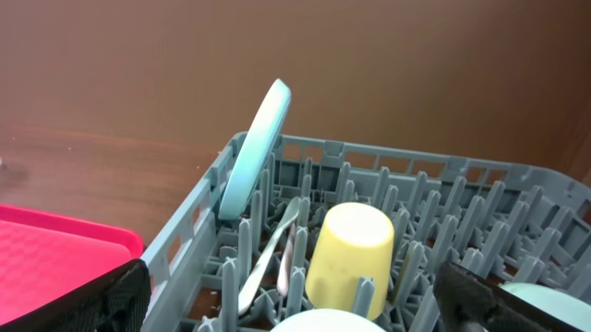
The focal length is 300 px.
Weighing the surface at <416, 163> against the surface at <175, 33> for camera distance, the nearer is the surface at <416, 163>.
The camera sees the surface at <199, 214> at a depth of 31.0 cm.
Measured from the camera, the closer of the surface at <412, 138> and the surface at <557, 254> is the surface at <557, 254>.
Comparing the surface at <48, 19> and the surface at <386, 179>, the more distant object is the surface at <48, 19>.
